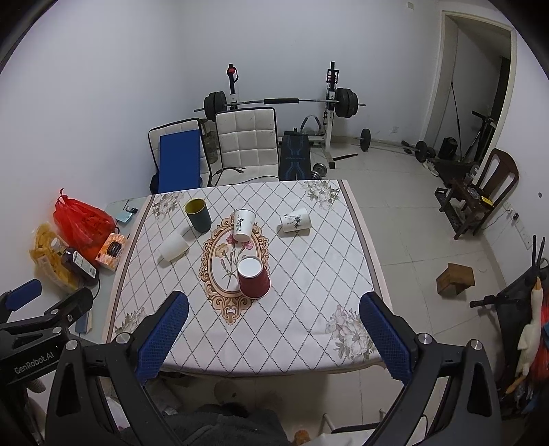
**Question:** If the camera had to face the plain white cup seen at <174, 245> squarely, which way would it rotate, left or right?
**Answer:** left

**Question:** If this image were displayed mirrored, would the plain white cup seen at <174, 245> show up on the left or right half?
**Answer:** right

